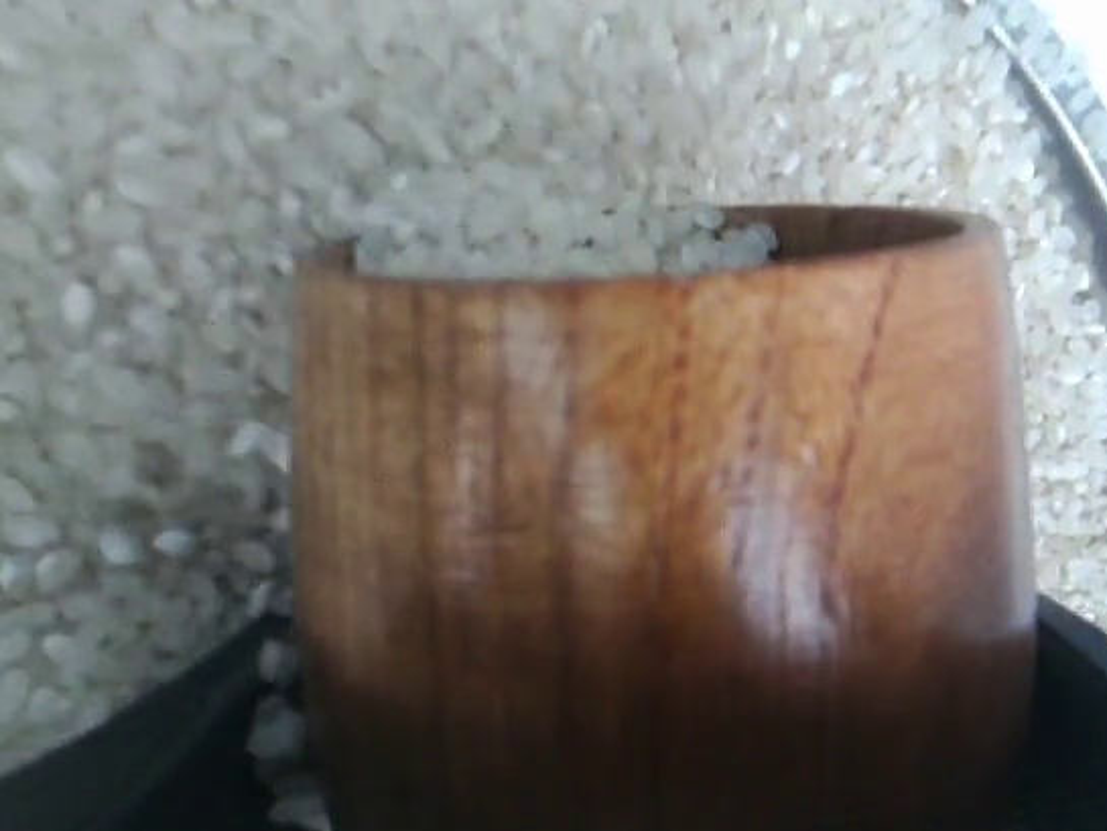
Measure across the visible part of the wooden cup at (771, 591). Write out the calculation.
Actual size ≈ 6.4 cm
Edges: (297, 591), (1032, 591)
Size in pixels = 1032 - 297 = 735 px
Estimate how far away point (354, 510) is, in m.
0.076
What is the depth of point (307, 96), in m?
0.117
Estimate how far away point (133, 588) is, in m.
0.111
